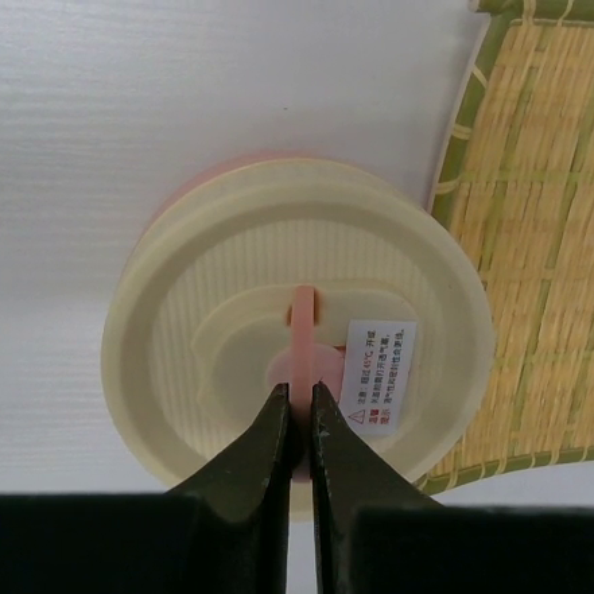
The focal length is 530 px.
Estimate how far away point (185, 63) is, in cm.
17.5
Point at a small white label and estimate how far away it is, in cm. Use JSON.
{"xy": [377, 360], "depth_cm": 15.7}
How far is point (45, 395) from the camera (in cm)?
21.2
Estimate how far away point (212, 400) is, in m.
0.157
